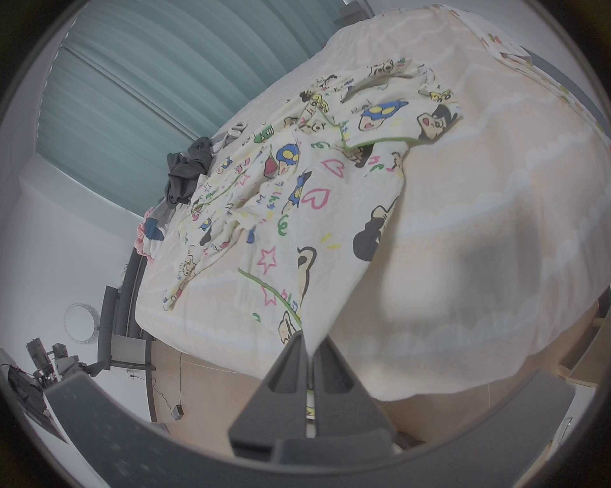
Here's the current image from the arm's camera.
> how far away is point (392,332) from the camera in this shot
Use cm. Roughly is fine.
Roughly 9 cm from the viewpoint.
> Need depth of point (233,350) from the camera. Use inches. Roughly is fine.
7 in.
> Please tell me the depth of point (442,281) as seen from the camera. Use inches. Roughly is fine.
3 in or so.
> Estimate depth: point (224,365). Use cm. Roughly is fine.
19 cm or so.
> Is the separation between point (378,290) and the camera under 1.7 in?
No.
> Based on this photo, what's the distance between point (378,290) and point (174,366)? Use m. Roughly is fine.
1.79 m
